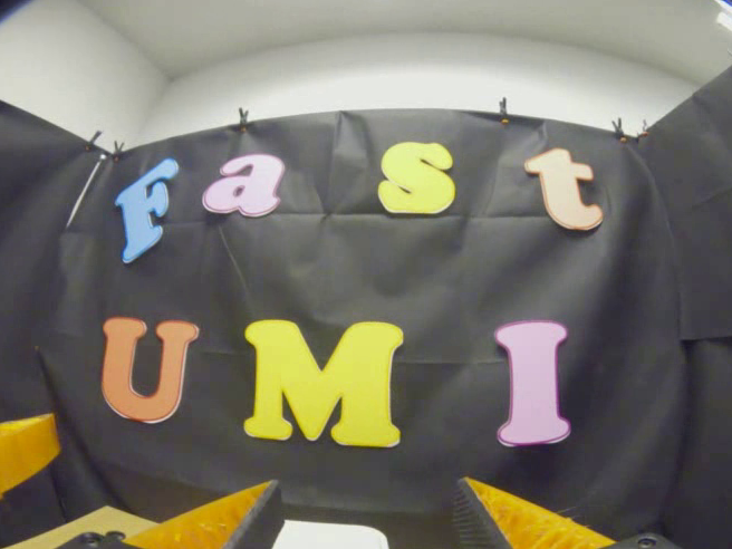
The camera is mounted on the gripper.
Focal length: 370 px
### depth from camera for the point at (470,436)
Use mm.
I'd estimate 629 mm.

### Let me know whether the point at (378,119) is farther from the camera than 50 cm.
Yes

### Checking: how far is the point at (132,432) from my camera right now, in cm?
About 66.4 cm.

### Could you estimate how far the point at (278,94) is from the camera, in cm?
I'd say 117.8 cm.

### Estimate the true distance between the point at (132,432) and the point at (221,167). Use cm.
I get 87.4 cm.

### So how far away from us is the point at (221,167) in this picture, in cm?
I'd estimate 97.5 cm.

